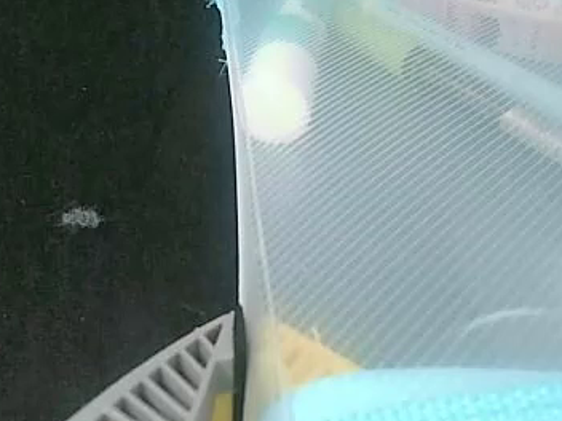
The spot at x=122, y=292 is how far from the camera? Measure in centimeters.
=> 27.2 centimeters.
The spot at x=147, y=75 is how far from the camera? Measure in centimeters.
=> 27.0 centimeters.
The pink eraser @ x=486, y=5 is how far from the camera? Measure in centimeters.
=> 25.6 centimeters.
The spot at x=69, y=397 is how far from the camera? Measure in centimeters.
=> 27.2 centimeters.
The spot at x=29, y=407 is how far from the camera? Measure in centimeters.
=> 27.3 centimeters.
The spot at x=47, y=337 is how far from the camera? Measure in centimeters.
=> 27.2 centimeters.
